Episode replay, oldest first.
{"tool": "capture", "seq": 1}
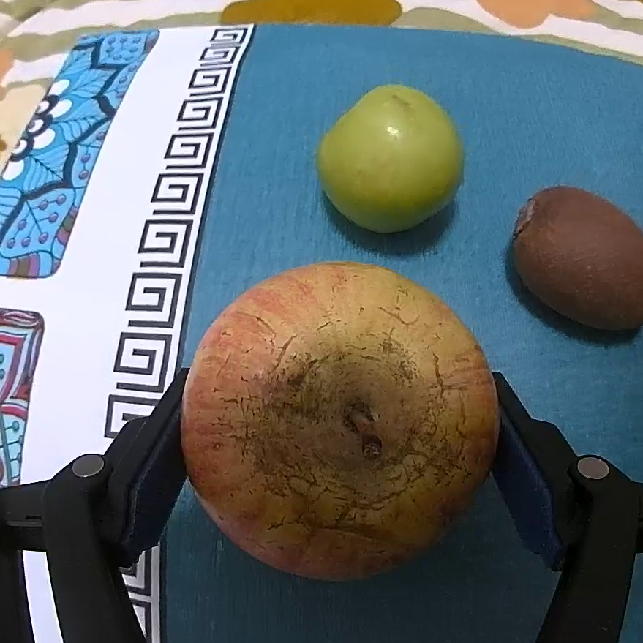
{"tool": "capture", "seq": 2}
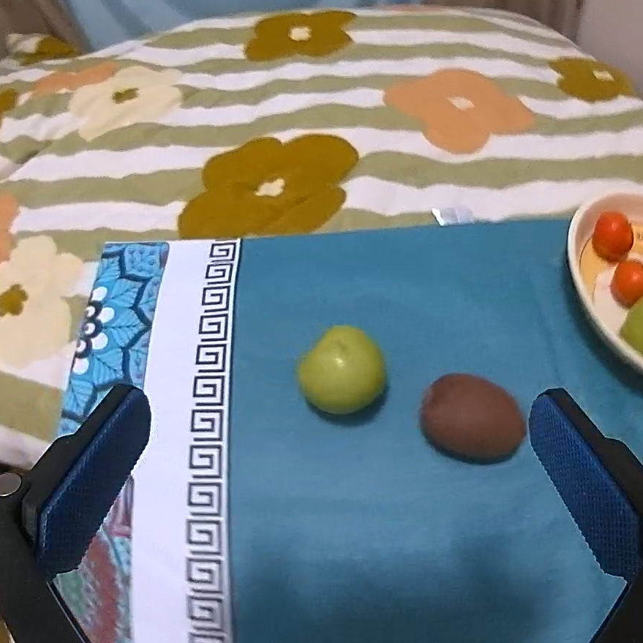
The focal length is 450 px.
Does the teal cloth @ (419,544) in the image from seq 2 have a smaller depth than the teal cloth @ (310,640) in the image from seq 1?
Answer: No.
